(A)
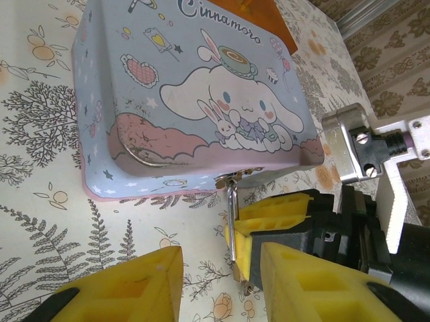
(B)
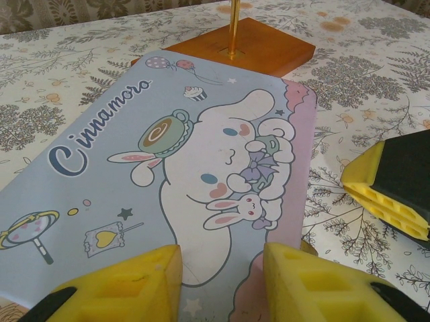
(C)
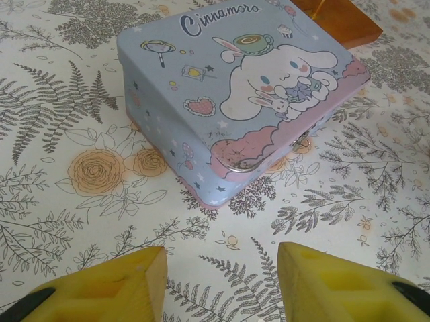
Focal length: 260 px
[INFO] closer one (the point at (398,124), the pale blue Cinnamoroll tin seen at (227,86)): the pale blue Cinnamoroll tin seen at (227,86)
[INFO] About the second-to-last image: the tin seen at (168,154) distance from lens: 0.137 meters
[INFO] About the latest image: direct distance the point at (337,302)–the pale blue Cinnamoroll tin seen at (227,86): 0.142 meters
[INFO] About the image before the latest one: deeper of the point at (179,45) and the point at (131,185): the point at (179,45)
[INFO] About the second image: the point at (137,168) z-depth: 0.130 meters
